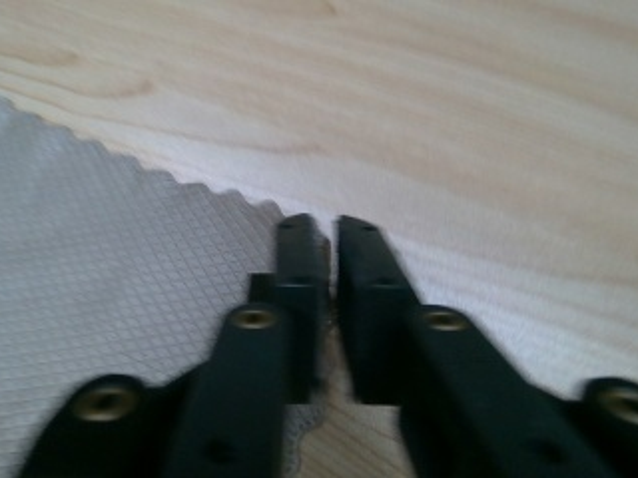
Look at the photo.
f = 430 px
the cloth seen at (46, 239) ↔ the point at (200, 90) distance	7.3 cm
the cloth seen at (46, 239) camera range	11.4 cm
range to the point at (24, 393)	9.3 cm
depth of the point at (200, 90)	15.1 cm
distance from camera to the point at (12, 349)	9.7 cm
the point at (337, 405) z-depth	11.2 cm
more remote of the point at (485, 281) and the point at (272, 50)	The point at (272, 50)
